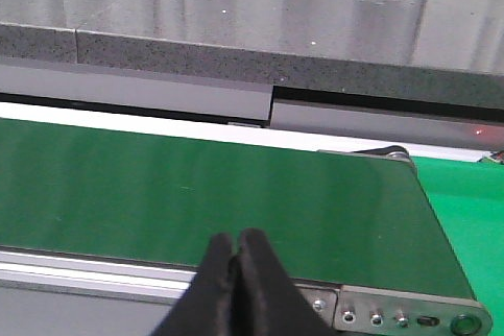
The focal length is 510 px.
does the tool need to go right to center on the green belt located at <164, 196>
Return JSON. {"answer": false}
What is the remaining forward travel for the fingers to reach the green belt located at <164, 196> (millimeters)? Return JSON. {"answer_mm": 204}
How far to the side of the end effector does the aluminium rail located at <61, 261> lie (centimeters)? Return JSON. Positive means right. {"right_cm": -9.8}
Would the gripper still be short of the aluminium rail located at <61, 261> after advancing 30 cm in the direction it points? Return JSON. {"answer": false}
